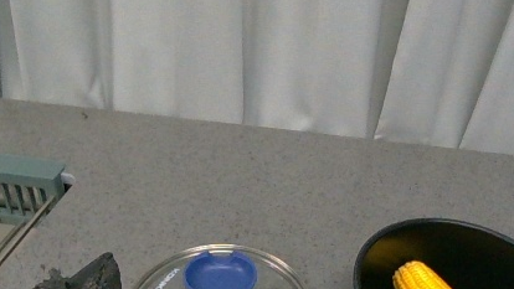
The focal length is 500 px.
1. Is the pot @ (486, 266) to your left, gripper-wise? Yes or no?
no
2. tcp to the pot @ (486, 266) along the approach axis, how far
0.263m
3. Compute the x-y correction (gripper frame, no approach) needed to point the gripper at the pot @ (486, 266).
0.175m right and 0.217m down
